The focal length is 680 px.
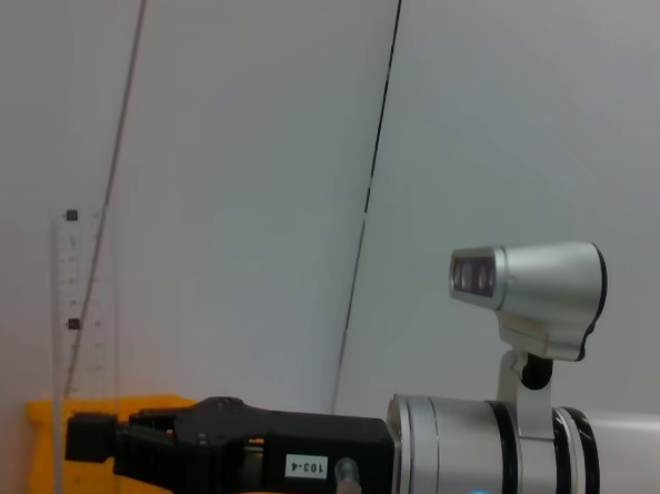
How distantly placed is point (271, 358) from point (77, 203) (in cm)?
30.0

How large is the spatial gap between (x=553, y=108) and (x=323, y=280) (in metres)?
0.32

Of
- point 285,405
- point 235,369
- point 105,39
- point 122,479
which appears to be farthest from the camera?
point 285,405

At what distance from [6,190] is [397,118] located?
52.4 centimetres

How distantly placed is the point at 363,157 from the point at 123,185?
37.8 cm

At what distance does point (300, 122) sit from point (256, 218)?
0.398ft

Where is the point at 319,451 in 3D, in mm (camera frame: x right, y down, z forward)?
(-5, 96, 318)

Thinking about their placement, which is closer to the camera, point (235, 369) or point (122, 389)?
point (122, 389)

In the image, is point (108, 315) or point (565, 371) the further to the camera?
point (565, 371)

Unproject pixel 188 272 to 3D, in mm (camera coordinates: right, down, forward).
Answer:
(-124, 22, 592)

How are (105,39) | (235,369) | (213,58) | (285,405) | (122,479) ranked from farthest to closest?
(285,405), (235,369), (213,58), (105,39), (122,479)

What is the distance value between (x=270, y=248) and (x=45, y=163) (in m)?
0.27

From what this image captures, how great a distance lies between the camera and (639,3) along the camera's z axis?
739 mm

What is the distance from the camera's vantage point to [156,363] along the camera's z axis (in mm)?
570

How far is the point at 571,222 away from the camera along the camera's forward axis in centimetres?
73.9

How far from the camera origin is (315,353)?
791 mm

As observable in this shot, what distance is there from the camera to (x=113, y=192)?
514 millimetres

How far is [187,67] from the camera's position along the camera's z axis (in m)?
0.57

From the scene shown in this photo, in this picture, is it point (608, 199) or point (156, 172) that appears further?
point (608, 199)

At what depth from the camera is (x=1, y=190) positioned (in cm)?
43.7

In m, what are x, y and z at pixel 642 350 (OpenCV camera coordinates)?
(0.313, 0.104, 0.694)

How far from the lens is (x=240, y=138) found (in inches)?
24.94

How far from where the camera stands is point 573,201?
0.74 metres
